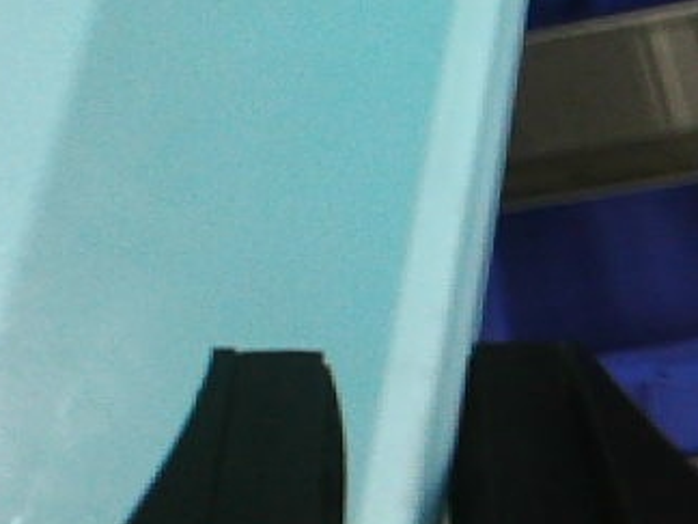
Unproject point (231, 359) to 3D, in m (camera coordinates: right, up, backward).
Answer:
(-0.011, -0.009, -0.106)

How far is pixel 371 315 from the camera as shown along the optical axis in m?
0.212

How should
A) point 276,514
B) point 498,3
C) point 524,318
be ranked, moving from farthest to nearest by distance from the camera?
point 524,318, point 498,3, point 276,514

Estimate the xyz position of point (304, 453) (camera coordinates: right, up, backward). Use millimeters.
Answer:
(-4, -16, -93)

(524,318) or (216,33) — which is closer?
(216,33)

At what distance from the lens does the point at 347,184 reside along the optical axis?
0.213 meters

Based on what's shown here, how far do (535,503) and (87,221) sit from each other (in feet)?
0.470

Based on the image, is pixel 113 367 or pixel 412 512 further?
pixel 113 367

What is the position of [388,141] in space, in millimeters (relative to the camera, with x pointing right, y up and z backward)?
(8, 24, -215)

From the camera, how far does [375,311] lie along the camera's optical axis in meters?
0.212

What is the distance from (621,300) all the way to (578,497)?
81.3 centimetres

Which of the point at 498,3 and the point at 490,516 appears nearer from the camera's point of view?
the point at 490,516

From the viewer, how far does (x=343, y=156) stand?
0.700ft

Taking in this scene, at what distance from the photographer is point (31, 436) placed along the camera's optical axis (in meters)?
0.208

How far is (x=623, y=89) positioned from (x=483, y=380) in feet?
1.125

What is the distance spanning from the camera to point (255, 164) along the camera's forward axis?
8.33 inches

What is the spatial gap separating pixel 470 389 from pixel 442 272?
30 mm

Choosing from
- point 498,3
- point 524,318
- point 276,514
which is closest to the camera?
point 276,514

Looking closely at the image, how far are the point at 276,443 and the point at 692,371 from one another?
0.727m

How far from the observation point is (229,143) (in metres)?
0.212

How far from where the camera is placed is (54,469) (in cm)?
20.7

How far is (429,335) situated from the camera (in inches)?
4.74
